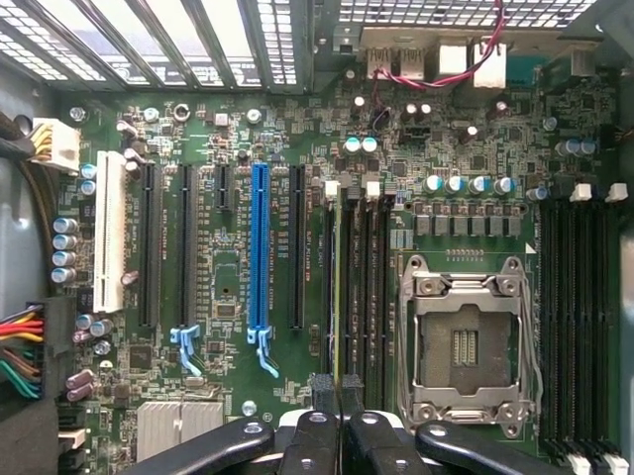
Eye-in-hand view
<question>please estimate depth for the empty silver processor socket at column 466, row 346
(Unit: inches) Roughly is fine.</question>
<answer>9 inches.</answer>
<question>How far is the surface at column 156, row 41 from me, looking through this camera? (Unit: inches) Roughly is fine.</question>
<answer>7 inches.</answer>
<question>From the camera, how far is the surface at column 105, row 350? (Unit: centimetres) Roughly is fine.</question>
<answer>22 centimetres.</answer>
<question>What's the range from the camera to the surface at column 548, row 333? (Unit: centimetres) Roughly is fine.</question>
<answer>22 centimetres.</answer>
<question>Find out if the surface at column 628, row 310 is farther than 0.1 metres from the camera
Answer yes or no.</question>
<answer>Yes.</answer>
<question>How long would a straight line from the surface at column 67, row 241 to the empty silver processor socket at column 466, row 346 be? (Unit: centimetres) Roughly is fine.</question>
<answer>23 centimetres.</answer>
